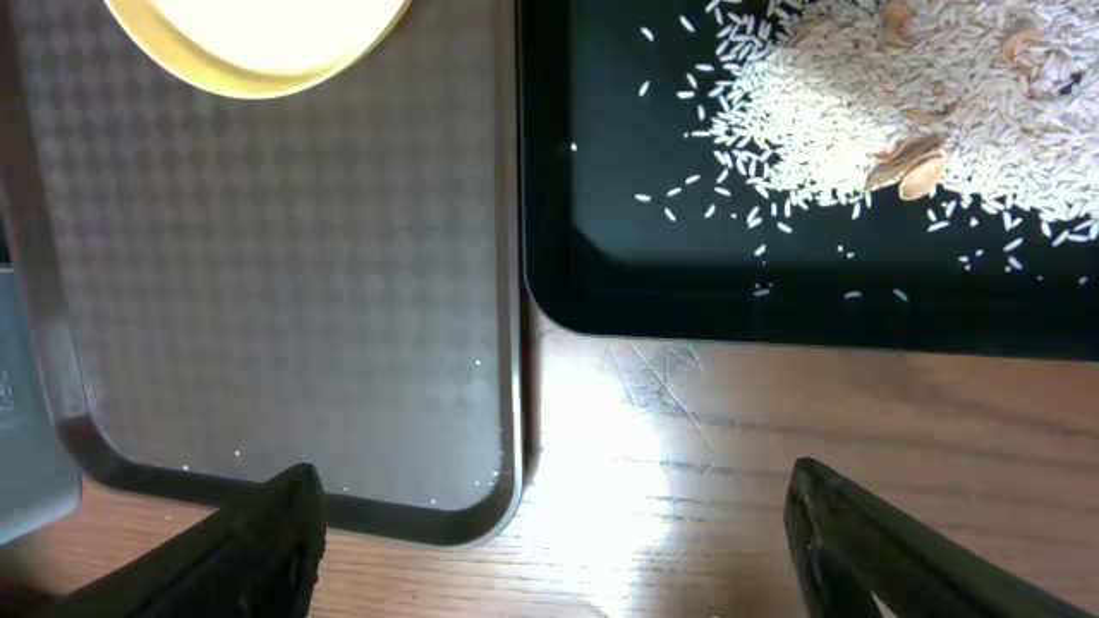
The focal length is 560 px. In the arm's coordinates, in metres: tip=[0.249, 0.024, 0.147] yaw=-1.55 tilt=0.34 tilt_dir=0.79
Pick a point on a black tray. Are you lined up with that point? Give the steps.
Black tray: at (689, 282)
Going straight down, the gripper lands at: (622, 342)
Gap right in the image ≈ 0.024 m
Gap up in the image ≈ 0.018 m
Image right, in the arm's axes = (cos(yaw), sin(yaw)) = (cos(-1.55), sin(-1.55)) = (0.021, -1.000)
Image up, in the arm's axes = (-sin(yaw), cos(yaw)) = (1.000, 0.021)
Move = gap right × image right + gap up × image up = 0.024 × (0.021, -1.000) + 0.018 × (1.000, 0.021) = (0.019, -0.024) m
New position = tip + move = (0.249, 0.024) + (0.019, -0.024) = (0.268, 0.000) m
Distance to move = √(0.019² + (-0.024)²) = 0.031 m
Lined up (within 0.02 m)? 0.031 ≥ 0.02, so no
